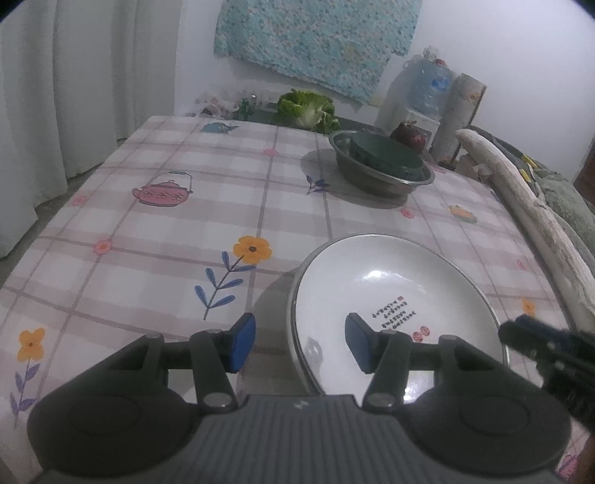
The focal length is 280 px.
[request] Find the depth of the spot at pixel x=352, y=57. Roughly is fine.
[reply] 158cm.
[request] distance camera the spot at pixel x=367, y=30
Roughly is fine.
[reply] 143cm.
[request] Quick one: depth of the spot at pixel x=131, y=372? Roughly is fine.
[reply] 6cm.
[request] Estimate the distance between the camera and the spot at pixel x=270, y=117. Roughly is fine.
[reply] 66cm.
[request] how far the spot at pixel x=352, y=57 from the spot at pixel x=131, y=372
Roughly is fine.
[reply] 212cm.
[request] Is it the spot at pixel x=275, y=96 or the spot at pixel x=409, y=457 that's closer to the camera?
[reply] The spot at pixel x=409, y=457.
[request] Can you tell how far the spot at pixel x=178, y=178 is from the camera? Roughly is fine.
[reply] 32cm.
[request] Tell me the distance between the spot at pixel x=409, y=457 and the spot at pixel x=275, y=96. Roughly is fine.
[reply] 216cm.
